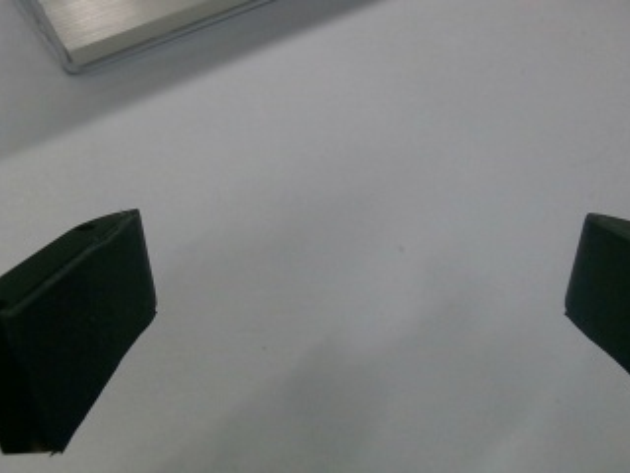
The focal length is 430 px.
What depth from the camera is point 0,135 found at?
218 millimetres

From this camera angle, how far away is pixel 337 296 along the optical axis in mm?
156

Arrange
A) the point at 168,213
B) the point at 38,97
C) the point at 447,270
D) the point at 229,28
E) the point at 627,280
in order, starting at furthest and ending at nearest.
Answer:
the point at 229,28 > the point at 38,97 > the point at 168,213 > the point at 447,270 > the point at 627,280

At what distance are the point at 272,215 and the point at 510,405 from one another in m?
0.111

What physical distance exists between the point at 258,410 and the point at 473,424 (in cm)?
6.6

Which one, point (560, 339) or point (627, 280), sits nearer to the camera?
point (627, 280)

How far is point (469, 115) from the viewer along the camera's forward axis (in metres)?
0.214

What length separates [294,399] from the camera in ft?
0.443

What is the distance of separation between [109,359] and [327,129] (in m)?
0.159

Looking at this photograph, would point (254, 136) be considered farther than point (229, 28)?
No

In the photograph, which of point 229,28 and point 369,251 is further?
point 229,28

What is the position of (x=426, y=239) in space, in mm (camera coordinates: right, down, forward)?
(45, 1, 170)

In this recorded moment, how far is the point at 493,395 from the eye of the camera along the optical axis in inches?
5.24

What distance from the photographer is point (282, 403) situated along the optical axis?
13.4 centimetres

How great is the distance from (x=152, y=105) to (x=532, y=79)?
206mm

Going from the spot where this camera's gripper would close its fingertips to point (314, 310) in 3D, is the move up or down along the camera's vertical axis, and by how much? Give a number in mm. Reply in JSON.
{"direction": "down", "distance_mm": 24}

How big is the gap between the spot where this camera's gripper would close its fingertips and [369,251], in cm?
5.7

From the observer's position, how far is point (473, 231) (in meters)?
0.171

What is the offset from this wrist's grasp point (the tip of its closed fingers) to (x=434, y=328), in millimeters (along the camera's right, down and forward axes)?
(27, 30, 36)

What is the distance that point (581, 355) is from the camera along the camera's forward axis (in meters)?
0.139

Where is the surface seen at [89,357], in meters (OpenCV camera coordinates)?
(-0.038, 0.020, 0.073)

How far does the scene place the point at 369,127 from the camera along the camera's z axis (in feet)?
0.694

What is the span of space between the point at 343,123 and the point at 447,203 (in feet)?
0.226

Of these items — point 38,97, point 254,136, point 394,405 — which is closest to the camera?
point 394,405

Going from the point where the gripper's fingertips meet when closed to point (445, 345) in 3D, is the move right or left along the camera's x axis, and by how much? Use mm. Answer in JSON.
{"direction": "right", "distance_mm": 30}

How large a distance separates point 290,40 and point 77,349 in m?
0.237

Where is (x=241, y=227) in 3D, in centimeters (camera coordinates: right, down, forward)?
(-3.0, -0.4, 17.7)
